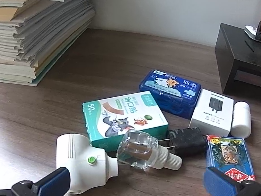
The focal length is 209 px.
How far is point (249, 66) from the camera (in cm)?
30.8
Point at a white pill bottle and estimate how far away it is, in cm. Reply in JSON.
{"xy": [241, 119], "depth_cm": 27.6}
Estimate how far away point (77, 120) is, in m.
0.299
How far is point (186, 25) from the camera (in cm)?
48.5
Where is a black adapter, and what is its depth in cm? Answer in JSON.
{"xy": [187, 143], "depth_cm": 25.3}
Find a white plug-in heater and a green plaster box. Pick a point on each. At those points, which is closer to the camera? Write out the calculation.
White plug-in heater: at (79, 165), depth ≈ 19.7 cm
Green plaster box: at (123, 117), depth ≈ 26.3 cm
Compare the depths: 19.7 < 26.3
Answer: white plug-in heater
